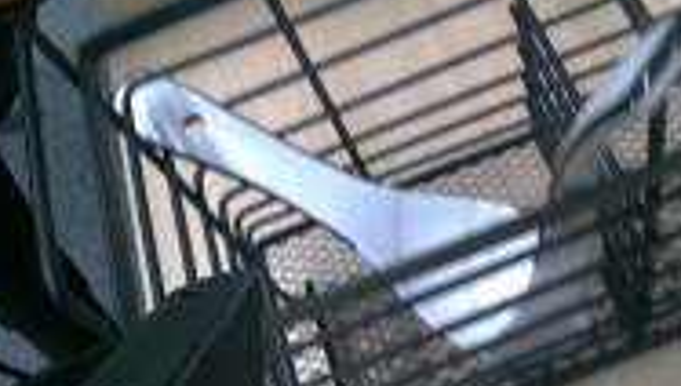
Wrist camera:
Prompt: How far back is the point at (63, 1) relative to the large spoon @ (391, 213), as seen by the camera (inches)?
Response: 50.2 inches

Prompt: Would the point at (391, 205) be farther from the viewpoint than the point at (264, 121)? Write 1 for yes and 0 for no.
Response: 0

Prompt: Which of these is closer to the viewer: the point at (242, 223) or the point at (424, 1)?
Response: The point at (242, 223)

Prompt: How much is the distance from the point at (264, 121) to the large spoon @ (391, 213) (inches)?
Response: 5.1 inches

